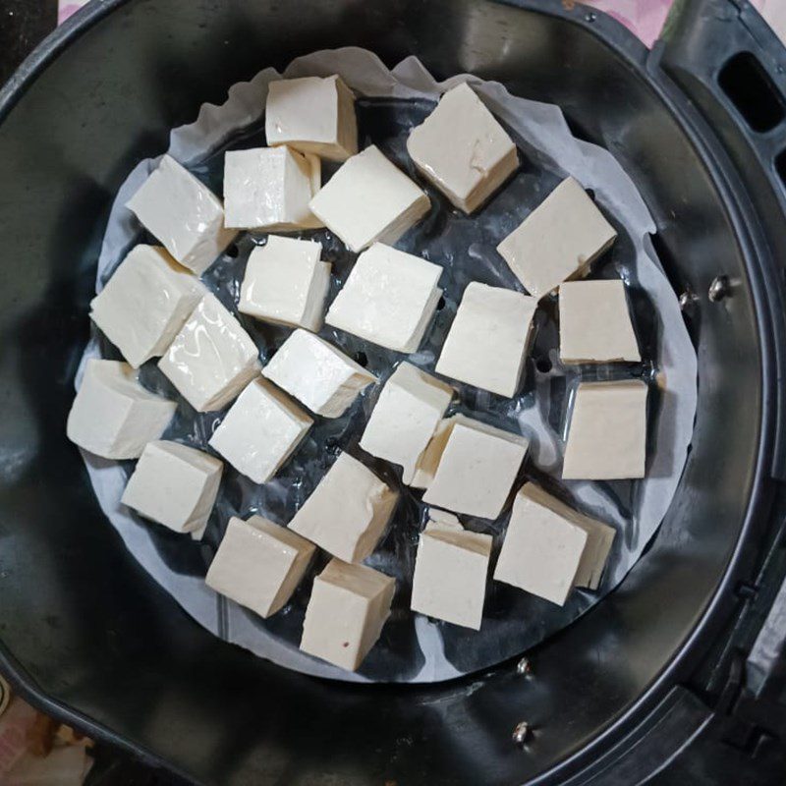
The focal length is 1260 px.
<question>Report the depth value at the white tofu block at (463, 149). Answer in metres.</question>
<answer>0.369 m.</answer>
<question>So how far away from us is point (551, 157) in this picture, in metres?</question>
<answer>0.380 m.</answer>
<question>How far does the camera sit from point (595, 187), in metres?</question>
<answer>0.376 m.</answer>
